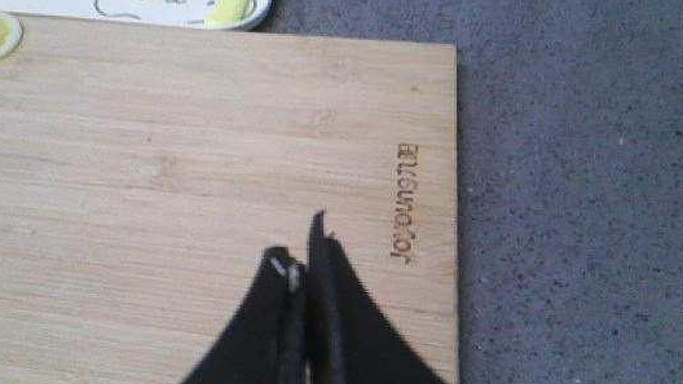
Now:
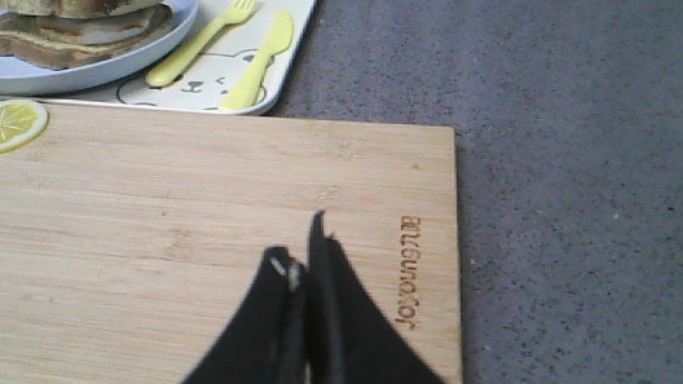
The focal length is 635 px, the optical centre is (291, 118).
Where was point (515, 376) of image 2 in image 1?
[511, 310]
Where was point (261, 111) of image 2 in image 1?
[251, 26]
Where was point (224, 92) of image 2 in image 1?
[210, 3]
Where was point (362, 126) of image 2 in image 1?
[359, 43]
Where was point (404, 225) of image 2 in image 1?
[401, 153]
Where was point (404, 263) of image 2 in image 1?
[400, 193]
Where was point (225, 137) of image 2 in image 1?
[213, 55]
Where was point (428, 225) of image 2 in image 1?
[426, 153]
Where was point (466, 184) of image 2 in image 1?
[466, 106]
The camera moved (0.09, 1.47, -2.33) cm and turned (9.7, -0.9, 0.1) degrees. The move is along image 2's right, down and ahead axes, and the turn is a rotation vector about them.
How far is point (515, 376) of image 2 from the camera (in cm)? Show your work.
In image 1: (511, 310)
Lens distortion: small
Without the rotation = (511, 310) rotated by (-9.7, 0.9, -0.1) degrees = (539, 436)
Parallax in y = 436 - 376 = 60 px
Pixels from centre = 436 - 118 = 318 px
Depth = (focal length · move down - pixels from centre · move ahead) / parallax = (635 · 1.47 - 318 · (-2.33)) / 60 = (933.45 - (-740.94)) / 60 = 1674.39 / 60 = 27.9 cm
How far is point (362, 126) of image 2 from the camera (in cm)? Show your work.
In image 1: (359, 43)
Lens distortion: small
Without the rotation = (359, 43) rotated by (-9.7, 0.9, -0.1) degrees = (369, 151)
Parallax in y = 151 - 126 = 25 px
Pixels from centre = 151 - 118 = 33 px
Depth = (focal length · move down - pixels from centre · move ahead) / parallax = (635 · 1.47 - 33 · (-2.33)) / 25 = (933.45 - (-76.89)) / 25 = 1010.34 / 25 = 40.4 cm
